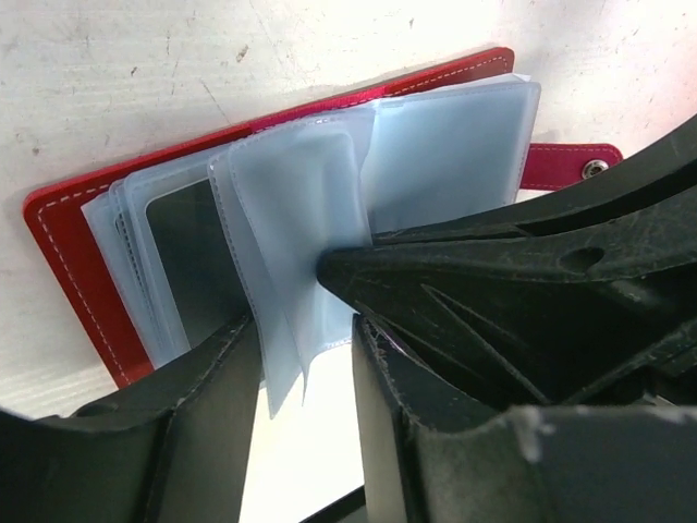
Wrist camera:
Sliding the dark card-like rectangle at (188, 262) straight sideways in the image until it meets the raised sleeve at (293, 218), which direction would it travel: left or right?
right

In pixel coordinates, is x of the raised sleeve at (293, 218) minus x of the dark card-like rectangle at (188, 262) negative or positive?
positive

